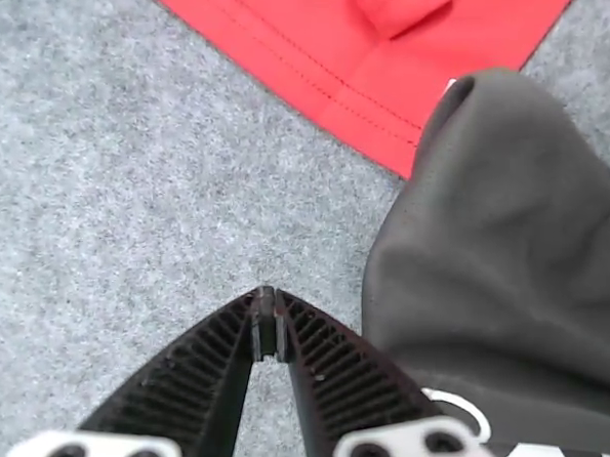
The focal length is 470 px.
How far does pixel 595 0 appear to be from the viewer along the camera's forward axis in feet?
0.508

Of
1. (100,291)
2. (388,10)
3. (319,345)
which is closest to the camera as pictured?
(319,345)

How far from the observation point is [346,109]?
162 millimetres

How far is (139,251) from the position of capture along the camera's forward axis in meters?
0.178

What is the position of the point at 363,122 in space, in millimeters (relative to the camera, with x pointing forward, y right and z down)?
(161, 20, -37)

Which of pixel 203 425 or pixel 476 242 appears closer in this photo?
pixel 203 425

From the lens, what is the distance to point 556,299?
0.160 m

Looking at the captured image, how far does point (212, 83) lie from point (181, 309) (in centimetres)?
8.6

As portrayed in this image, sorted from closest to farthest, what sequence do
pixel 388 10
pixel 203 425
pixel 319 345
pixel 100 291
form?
pixel 203 425
pixel 319 345
pixel 388 10
pixel 100 291

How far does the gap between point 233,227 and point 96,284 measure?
0.059 meters

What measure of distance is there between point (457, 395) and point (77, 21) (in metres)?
0.187

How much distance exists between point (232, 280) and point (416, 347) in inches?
2.80

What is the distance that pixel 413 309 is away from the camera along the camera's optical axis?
161 mm

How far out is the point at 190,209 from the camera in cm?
17.4

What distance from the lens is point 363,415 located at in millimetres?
85

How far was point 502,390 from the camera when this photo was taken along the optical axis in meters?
0.160

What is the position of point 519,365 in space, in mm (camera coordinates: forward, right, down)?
(163, 73, 47)

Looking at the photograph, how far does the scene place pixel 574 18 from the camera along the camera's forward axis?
156 mm

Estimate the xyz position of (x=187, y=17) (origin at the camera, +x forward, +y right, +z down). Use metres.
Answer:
(0.162, -0.041, -0.074)

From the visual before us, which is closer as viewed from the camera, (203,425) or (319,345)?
(203,425)

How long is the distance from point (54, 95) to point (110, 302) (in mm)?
81

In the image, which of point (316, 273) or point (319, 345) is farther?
point (316, 273)

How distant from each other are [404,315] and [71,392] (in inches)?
5.37
